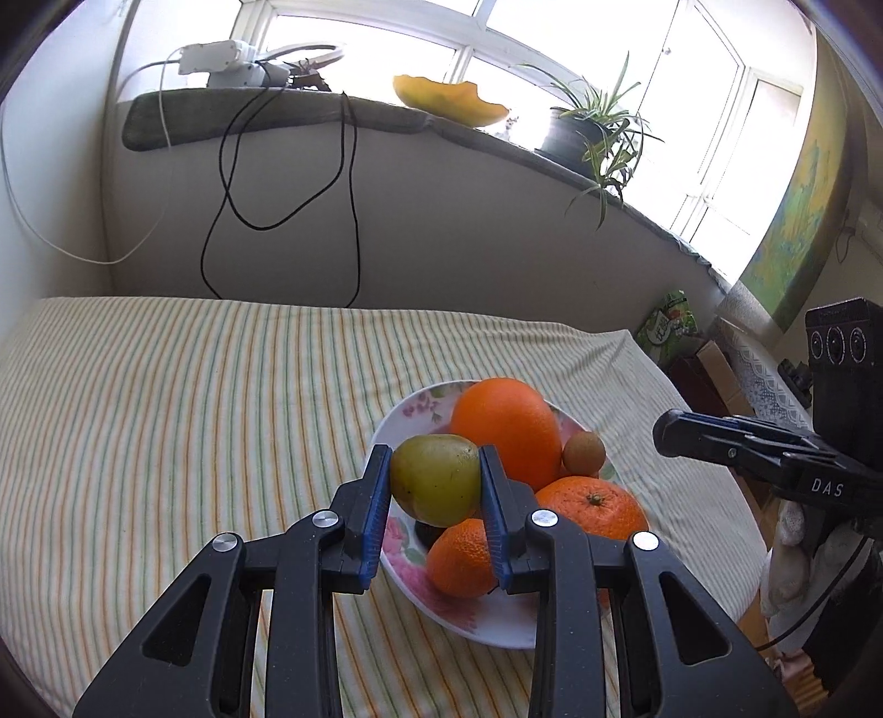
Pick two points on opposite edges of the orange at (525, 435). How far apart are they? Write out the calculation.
Actual size ≈ 6.8 cm
Edge pixels: (466, 390), (560, 462)
Size in pixels = √((560 − 466)² + (462 − 390)²) = 118 px
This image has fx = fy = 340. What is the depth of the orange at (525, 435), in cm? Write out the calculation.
Distance from the camera = focal length × actual size ÷ size in pixels = 340 × 6.8 ÷ 118 = 19.6 cm
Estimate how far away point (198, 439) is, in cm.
16.9
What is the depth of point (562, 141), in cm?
46.2
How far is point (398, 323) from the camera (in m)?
0.319
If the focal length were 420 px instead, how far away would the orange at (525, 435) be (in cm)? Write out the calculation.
Distance from the camera = focal length × actual size ÷ size in pixels = 420 × 6.8 ÷ 118 = 24.2 cm
